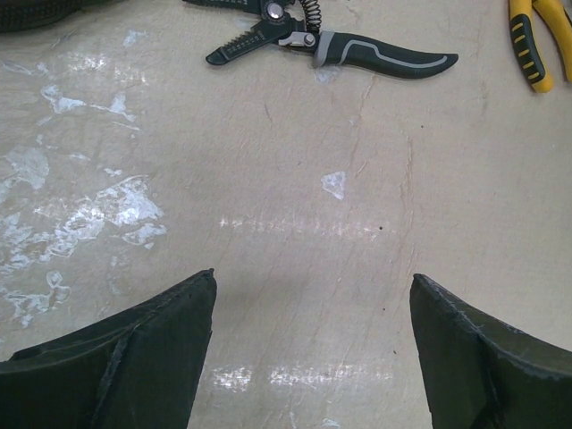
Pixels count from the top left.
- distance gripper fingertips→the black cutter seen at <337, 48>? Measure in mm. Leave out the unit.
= 149
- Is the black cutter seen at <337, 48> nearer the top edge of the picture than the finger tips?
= yes
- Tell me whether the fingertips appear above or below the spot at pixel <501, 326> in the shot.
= above
